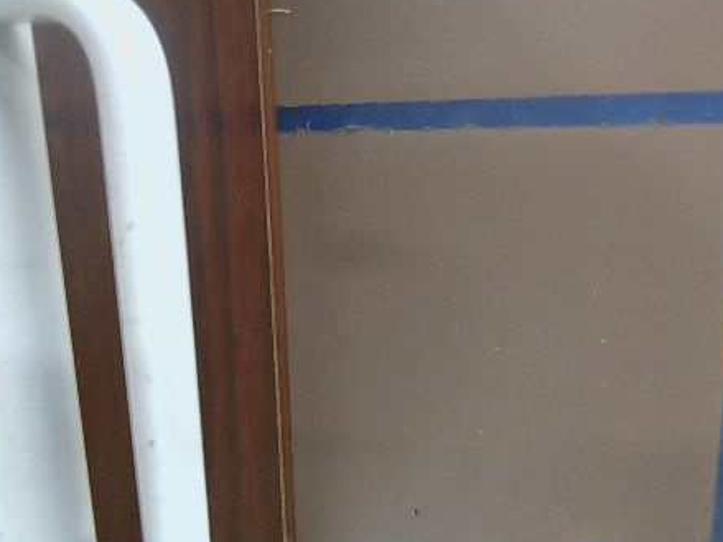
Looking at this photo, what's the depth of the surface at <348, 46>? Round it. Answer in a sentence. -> From the lens, the surface at <348, 46> is about 27 centimetres away.
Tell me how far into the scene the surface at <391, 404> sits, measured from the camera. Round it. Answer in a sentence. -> Measured from the camera, the surface at <391, 404> is 29 centimetres away.
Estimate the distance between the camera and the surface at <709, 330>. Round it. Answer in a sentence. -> In camera coordinates, the surface at <709, 330> has a depth of 26 centimetres.
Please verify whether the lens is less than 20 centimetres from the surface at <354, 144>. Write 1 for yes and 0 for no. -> 0
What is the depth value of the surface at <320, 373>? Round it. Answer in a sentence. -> The range from the camera to the surface at <320, 373> is 30 centimetres.
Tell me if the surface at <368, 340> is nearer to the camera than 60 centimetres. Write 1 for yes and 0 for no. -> 1
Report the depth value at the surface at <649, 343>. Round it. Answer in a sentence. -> Along the camera's viewing axis, the surface at <649, 343> is 27 centimetres out.
